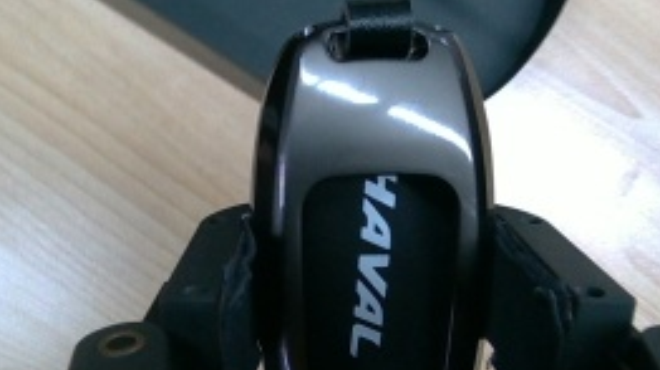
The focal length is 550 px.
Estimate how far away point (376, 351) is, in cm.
9.3
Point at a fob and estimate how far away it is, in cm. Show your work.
Location: (371, 187)
Edge pixels: (258, 251), (484, 251)
Apparent span = 484 - 258 = 226 px
Physical span ≈ 3.8 cm
Distance from the camera = focal length · physical span / apparent span = 550 · 3.8 / 226 = 9.2 cm
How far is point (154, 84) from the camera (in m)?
0.260
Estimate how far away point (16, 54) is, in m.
0.261
